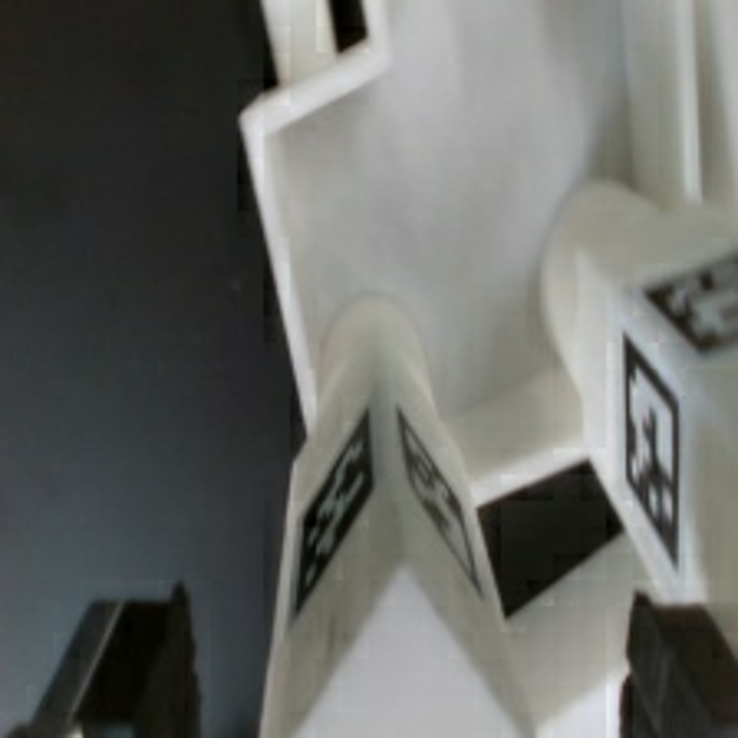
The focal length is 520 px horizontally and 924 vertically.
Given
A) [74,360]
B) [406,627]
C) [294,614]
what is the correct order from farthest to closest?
1. [74,360]
2. [294,614]
3. [406,627]

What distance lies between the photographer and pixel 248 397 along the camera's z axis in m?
0.161

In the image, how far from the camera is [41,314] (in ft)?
0.499

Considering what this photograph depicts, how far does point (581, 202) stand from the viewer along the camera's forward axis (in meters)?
0.149

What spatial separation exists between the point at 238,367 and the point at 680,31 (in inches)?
5.10

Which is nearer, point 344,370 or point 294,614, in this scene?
point 294,614

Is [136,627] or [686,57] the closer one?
[136,627]

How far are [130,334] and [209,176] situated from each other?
3.7cm

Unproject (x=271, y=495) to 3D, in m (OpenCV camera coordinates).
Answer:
(-0.033, 0.024, 0.168)

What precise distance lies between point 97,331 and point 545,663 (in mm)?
148

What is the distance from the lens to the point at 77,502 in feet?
0.540

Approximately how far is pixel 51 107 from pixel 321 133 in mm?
73

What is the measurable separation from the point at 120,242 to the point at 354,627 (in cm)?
11.1

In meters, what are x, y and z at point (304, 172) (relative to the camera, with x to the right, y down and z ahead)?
(-0.020, -0.030, 0.148)

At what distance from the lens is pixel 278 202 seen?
0.412 ft

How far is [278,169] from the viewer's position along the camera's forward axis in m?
0.134

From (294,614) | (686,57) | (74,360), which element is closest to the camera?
(294,614)

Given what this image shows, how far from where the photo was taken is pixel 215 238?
15.1 centimetres

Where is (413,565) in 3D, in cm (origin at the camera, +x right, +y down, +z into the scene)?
(0.5, 1.5, 7.1)

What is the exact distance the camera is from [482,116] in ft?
0.484

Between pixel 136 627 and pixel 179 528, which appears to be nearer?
pixel 136 627

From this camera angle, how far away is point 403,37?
142 millimetres

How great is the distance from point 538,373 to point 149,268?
0.118 meters
